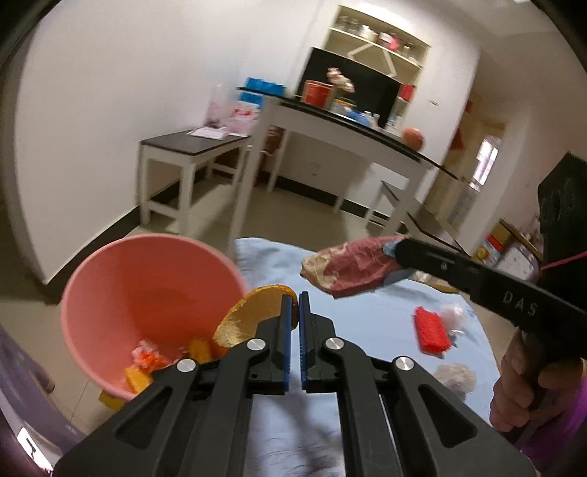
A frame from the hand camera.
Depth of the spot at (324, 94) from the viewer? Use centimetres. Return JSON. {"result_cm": 132.6}
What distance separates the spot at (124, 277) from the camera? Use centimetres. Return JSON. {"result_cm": 25.7}
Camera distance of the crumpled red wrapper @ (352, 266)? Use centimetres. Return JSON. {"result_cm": 16.9}
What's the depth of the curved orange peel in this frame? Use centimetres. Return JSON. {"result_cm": 13.4}
